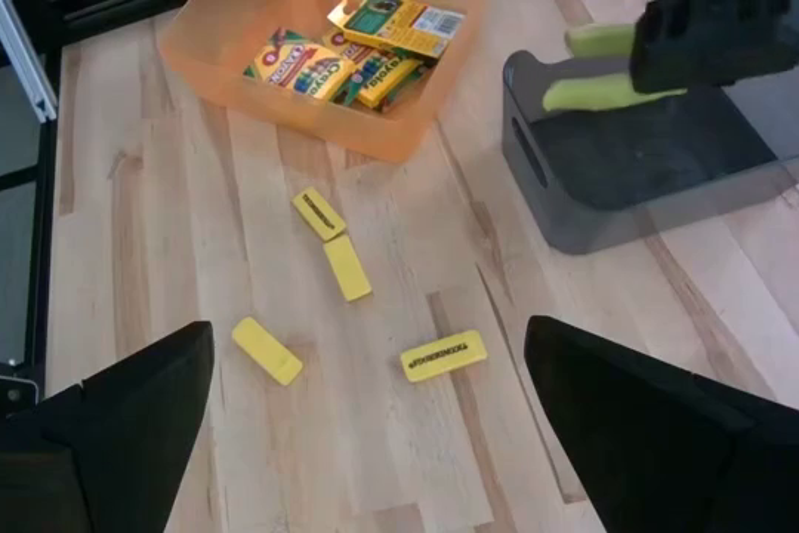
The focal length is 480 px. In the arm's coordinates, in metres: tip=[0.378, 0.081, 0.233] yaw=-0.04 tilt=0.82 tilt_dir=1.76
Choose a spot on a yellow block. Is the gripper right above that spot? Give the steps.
Yellow block: at (253, 339)
Where the gripper would land: (440, 439)
Error right in the picture ≈ -0.130 m
Error up in the picture ≈ 0.072 m
Picture right, in the arm's axes = (cos(yaw), sin(yaw)) = (cos(-0.04), sin(-0.04)) = (0.999, -0.040)
Picture up, in the arm's axes = (-sin(yaw), cos(yaw)) = (0.040, 0.999)
Move = error right × picture right + error up × picture up = -0.130 × (0.999, -0.040) + 0.072 × (0.040, 0.999) = (-0.127, 0.077) m
Goal = tip + move = (0.378, 0.081) + (-0.127, 0.077) = (0.251, 0.158) m
Distance to move = √((-0.127)² + 0.077²) = 0.149 m
Lined up (within 0.02 m)? 0.149 ≥ 0.02, so no
